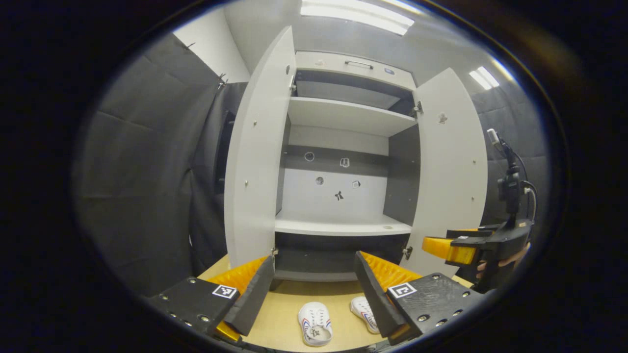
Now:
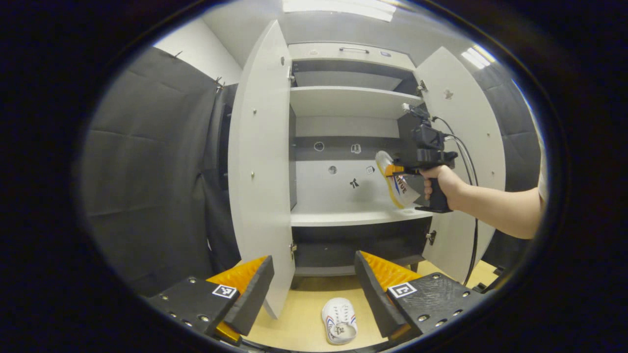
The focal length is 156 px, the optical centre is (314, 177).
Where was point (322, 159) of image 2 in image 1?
[310, 169]
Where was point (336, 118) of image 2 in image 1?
[329, 130]
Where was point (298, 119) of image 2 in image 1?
[293, 127]
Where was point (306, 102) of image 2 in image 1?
[303, 112]
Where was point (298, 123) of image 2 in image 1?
[292, 131]
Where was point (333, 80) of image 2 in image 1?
[333, 93]
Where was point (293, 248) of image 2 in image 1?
[274, 252]
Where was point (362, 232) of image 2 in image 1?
[342, 242]
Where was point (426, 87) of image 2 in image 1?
[422, 109]
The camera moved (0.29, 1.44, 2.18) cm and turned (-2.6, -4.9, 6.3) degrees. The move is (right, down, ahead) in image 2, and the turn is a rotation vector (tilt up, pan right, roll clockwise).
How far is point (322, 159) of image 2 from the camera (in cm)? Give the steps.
In image 1: (310, 169)
Lens distortion: small
Corrected for the turn = (310, 169) rotated by (2.6, 4.9, -6.3) degrees = (322, 162)
Parallax in y = 162 - 159 = 3 px, too small to triangulate
Estimated depth: about 63.5 cm
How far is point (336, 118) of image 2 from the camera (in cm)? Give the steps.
In image 1: (329, 130)
Lens distortion: too large to triangulate
Estimated depth: about 61.5 cm
